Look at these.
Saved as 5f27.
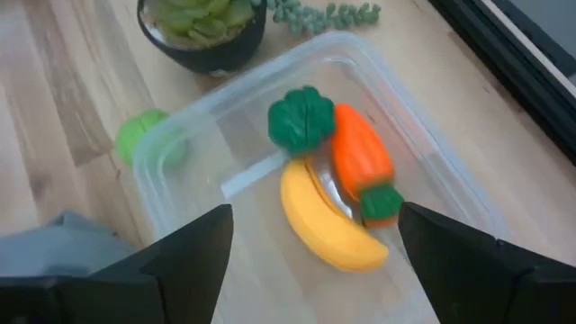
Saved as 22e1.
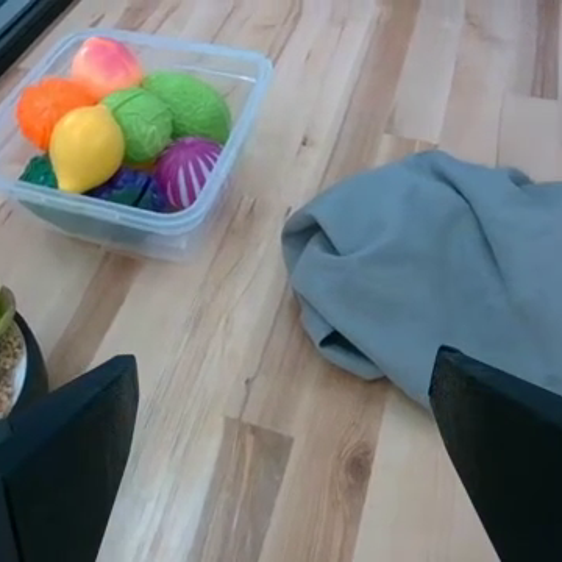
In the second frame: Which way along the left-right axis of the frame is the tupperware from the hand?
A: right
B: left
B: left
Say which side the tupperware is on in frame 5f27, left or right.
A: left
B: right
B: right
